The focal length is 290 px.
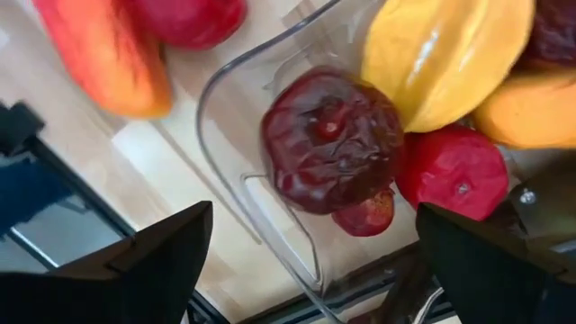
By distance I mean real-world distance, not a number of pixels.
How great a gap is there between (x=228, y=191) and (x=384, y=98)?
0.539ft

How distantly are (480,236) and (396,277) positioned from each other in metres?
0.18

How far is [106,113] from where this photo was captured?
24.1 cm

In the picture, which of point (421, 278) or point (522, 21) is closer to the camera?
point (522, 21)

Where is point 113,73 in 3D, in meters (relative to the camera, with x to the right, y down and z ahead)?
(-0.108, -0.056, 0.178)

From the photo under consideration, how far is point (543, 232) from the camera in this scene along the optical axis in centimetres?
20.3

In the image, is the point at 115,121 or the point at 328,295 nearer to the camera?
the point at 115,121

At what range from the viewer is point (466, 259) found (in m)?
0.08

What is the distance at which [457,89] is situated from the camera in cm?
15.0

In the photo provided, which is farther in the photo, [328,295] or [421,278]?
[328,295]

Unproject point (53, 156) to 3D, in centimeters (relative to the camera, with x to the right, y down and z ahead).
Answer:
(-21.4, -0.7, 26.2)

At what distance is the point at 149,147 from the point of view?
0.25 meters

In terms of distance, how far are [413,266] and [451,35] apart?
17.6 cm

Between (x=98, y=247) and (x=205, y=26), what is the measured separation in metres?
0.27

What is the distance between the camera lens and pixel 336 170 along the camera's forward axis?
133 millimetres

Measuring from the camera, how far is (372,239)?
0.857ft

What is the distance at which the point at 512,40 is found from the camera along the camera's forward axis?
133 mm

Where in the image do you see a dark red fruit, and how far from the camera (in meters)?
(331, 139), 0.131 meters
